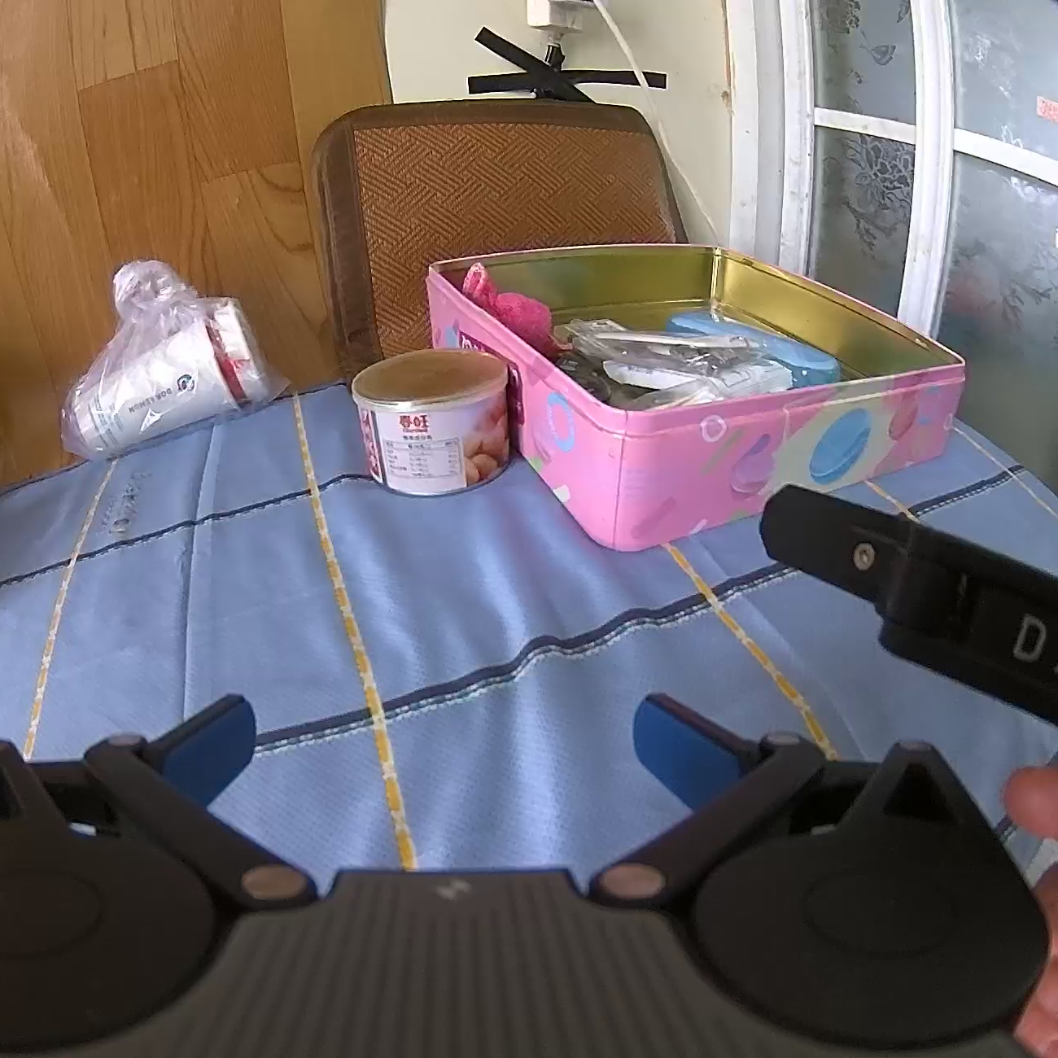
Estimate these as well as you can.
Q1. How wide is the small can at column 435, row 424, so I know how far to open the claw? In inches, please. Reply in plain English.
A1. Measured across, the small can at column 435, row 424 comes to 3.0 in.

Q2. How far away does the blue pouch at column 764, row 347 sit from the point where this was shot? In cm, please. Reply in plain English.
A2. From the lens, the blue pouch at column 764, row 347 is about 35.8 cm away.

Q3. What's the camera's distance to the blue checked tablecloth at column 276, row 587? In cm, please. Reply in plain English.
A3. The z-distance from the camera to the blue checked tablecloth at column 276, row 587 is 27.4 cm.

